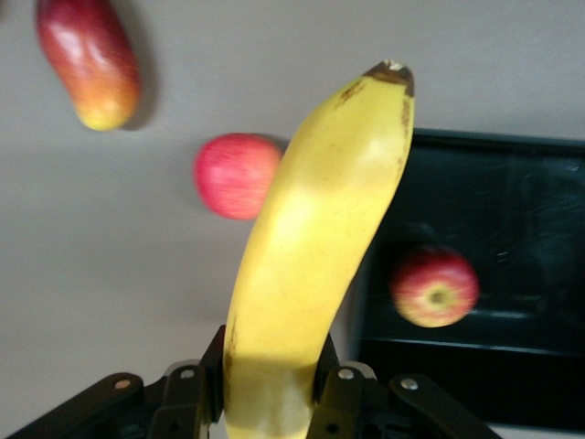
- How far into the scene is the banana at column 311, row 246, counting from the camera, in inches?
- Depth: 4.3 inches.
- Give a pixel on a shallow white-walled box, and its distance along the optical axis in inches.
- I can't find the shallow white-walled box in this picture.
- Point to an apple, then give the depth in inches.
- column 434, row 287, 12.0 inches
- Guess how far the surface at column 126, row 267 is from the lens. Give it in inches.
- Looks like 15.3 inches.
